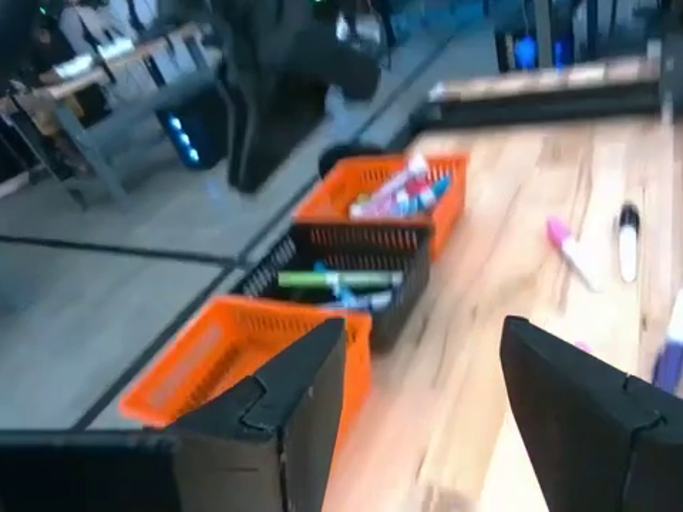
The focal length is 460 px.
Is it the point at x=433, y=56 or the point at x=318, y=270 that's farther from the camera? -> The point at x=433, y=56
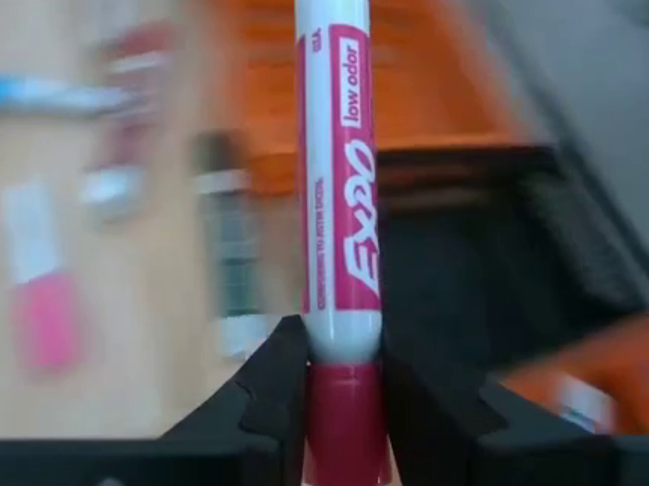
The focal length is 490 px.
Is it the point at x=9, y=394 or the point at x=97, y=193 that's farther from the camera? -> The point at x=97, y=193
